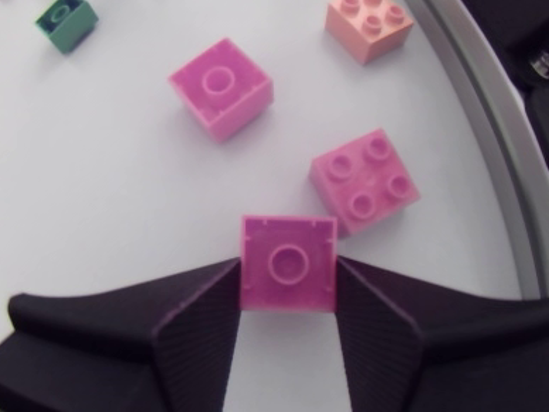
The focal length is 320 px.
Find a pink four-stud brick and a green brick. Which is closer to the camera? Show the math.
Pink four-stud brick: at (359, 174), depth ≈ 11.5 cm
Green brick: at (67, 21), depth ≈ 13.6 cm
Depths: 11.5 < 13.6
Answer: pink four-stud brick
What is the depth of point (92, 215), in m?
0.129
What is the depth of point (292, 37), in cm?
15.5
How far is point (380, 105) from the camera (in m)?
0.145
